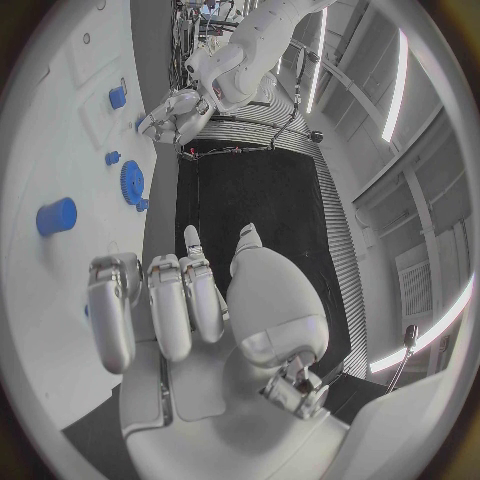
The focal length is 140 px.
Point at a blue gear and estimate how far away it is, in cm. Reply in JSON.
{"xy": [130, 177], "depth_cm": 16.7}
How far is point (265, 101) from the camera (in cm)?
51.5
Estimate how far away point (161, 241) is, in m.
0.36
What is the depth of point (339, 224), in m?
1.26
